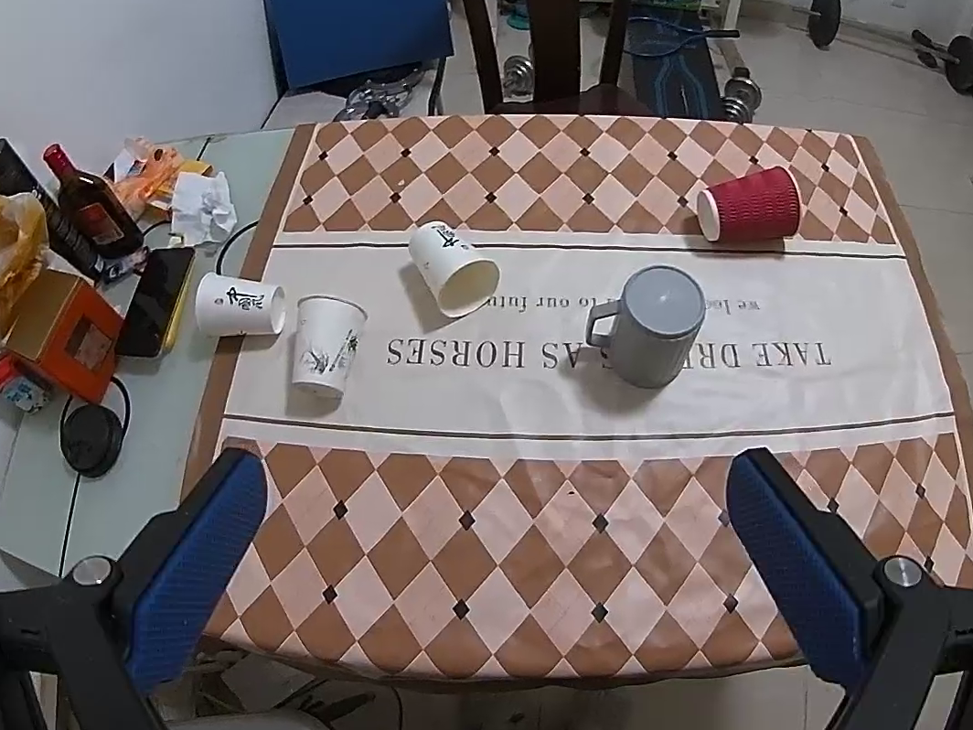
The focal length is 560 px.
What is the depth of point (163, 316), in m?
0.593
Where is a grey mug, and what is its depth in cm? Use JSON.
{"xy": [651, 323], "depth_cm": 47.0}
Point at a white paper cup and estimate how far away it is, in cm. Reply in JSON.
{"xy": [453, 269], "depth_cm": 55.1}
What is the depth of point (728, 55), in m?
1.963
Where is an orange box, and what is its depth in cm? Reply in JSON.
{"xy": [66, 336], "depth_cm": 49.1}
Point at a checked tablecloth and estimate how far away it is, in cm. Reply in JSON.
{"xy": [579, 543], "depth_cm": 45.8}
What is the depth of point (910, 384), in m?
0.510
